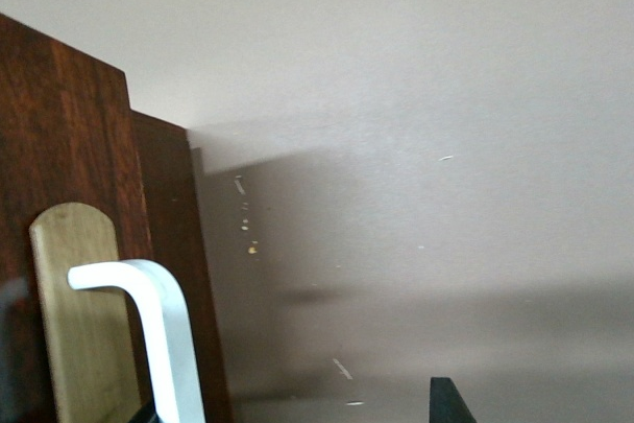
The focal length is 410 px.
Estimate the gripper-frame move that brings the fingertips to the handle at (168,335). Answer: Using the gripper's own axes, the move from the fingertips to the handle at (168,335) is 0.041 meters to the left, 0.035 meters up and 0.038 meters back.
